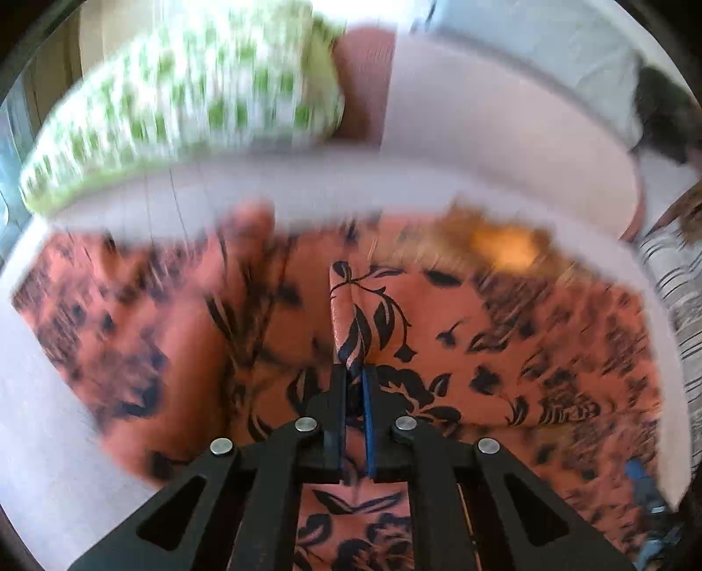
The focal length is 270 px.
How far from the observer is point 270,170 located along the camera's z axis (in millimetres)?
278

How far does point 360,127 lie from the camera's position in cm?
34.3

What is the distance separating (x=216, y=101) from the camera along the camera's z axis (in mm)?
209

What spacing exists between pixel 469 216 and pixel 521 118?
259 mm

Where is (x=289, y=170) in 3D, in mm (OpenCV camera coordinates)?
(-70, -150, 283)

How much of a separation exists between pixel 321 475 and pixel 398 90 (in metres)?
0.432

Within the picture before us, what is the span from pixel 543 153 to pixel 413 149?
23.1cm

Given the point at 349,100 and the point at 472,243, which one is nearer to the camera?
the point at 472,243

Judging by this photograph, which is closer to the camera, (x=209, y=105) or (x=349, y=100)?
(x=209, y=105)

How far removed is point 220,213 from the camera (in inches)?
9.12

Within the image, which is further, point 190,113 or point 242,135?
point 242,135

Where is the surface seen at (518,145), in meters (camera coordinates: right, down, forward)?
(0.268, -0.247, 0.316)

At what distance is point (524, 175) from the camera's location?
1.124 feet

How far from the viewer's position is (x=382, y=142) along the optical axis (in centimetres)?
35.2

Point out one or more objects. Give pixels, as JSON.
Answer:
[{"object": "garment", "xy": [461, 316]}]

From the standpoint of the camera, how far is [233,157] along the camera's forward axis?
11.31 inches

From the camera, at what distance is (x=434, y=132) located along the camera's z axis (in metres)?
0.331

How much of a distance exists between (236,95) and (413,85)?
0.247 metres
